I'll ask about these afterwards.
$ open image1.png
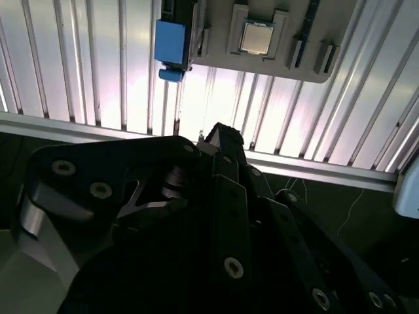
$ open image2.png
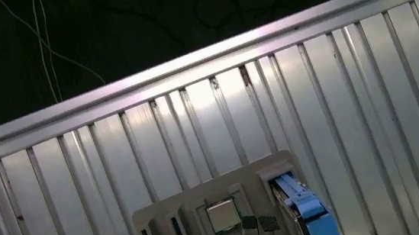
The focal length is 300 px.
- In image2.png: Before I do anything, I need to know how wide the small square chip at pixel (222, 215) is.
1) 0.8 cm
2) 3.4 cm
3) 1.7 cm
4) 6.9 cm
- 2)
